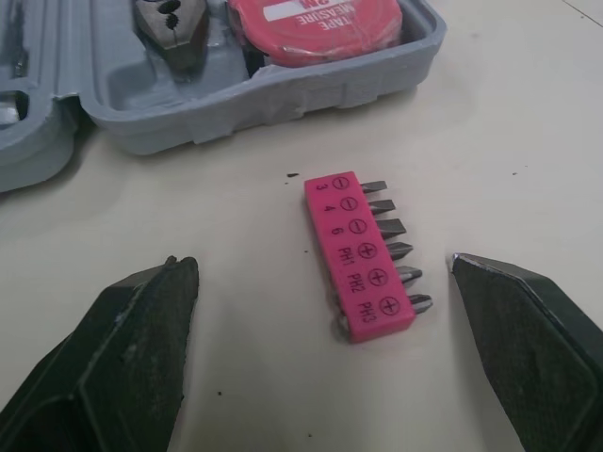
How much distance separates the camera from pixel (75, 202)? Round it. Write numbers in words. Twelve centimetres
Range to pixel (299, 307)? Round it. Write numbers in words. Ten centimetres
how far away is pixel (290, 219) from the camera in this shot
Round it. Write numbers in words. Eleven centimetres
